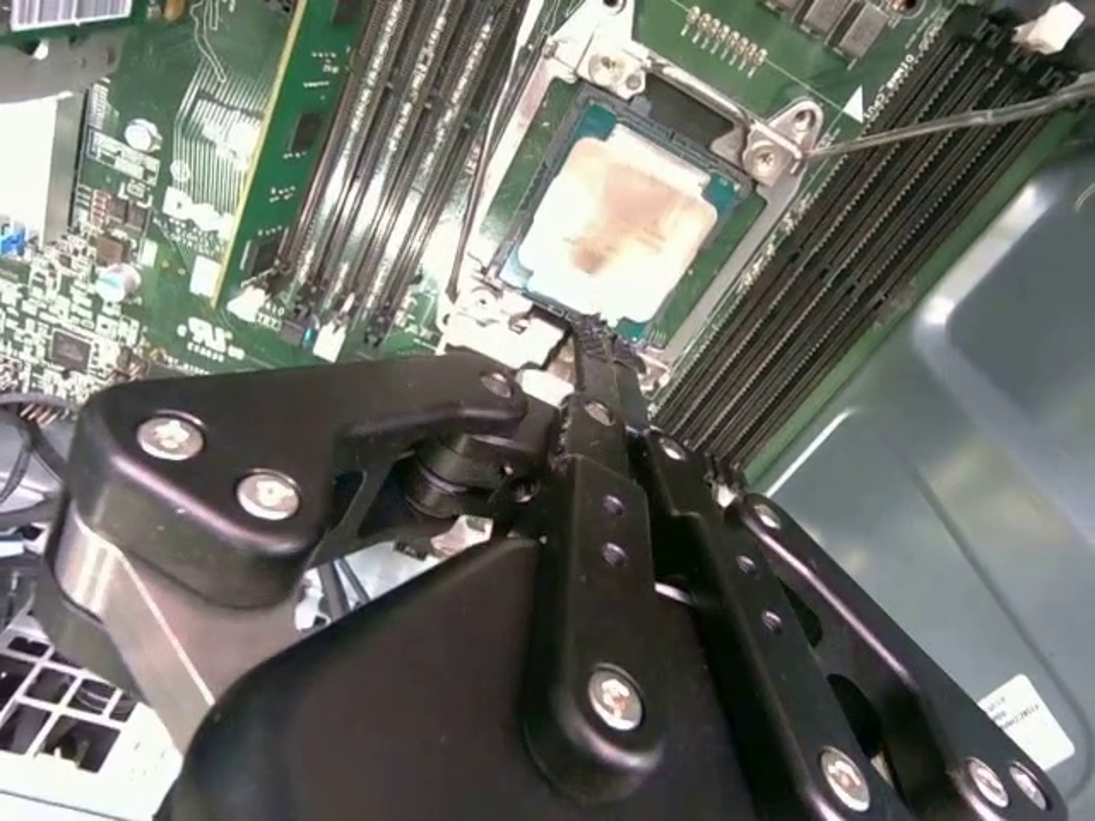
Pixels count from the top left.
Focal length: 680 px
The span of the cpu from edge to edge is 0.045 metres.
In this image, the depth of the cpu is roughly 0.177 metres.
